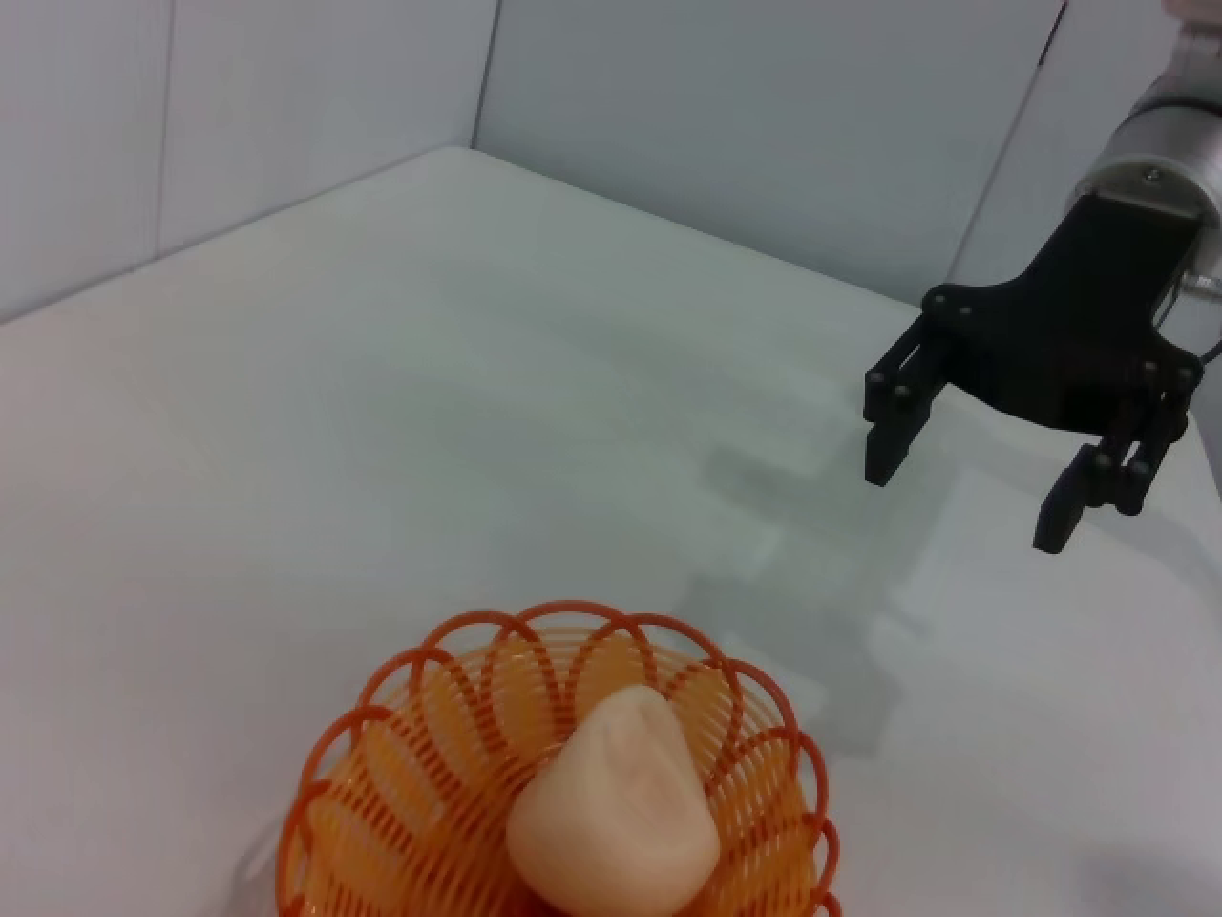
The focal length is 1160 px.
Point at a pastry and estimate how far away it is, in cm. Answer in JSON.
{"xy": [611, 812], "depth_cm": 28.4}
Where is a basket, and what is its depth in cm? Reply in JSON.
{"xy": [384, 767], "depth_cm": 30.6}
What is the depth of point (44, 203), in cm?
50.8
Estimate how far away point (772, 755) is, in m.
0.34
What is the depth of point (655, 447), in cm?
57.5
